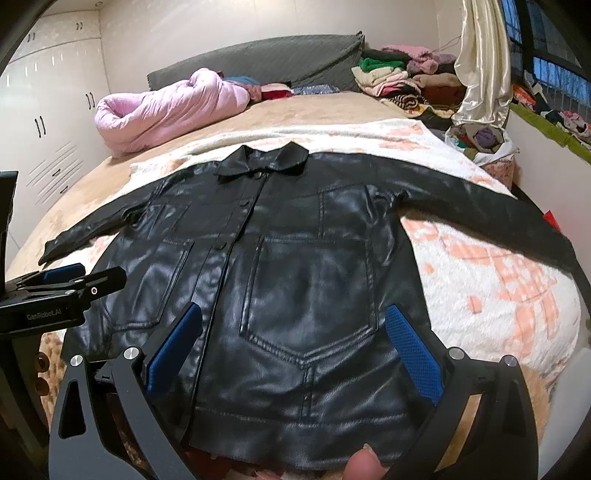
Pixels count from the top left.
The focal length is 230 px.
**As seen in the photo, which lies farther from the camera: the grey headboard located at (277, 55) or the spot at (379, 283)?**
The grey headboard located at (277, 55).

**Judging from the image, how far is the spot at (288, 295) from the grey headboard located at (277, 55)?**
About 220.2 cm.

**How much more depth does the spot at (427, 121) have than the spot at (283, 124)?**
About 51.2 cm.

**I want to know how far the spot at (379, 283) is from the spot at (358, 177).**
About 19.6 cm.

